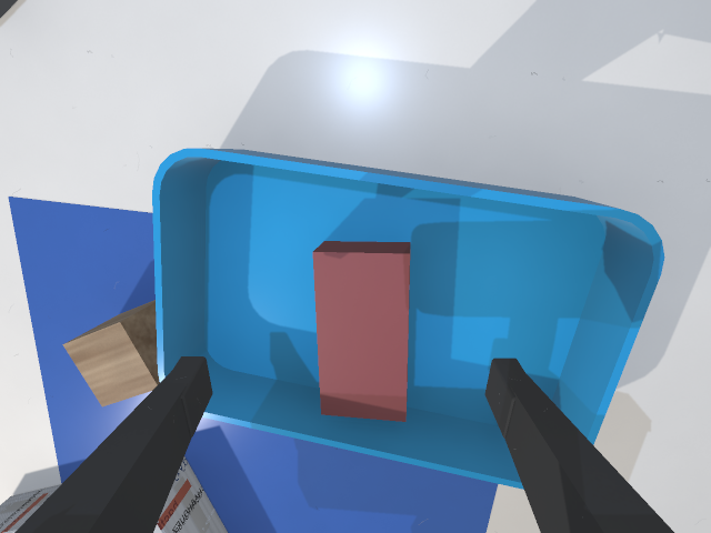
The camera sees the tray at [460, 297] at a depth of 17.6 centimeters.
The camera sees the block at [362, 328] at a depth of 16.5 centimeters.
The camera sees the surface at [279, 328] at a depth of 19.5 centimeters.
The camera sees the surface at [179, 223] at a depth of 16.4 centimeters.
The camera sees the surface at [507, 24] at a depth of 14.6 centimeters.
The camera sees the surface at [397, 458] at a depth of 16.5 centimeters.
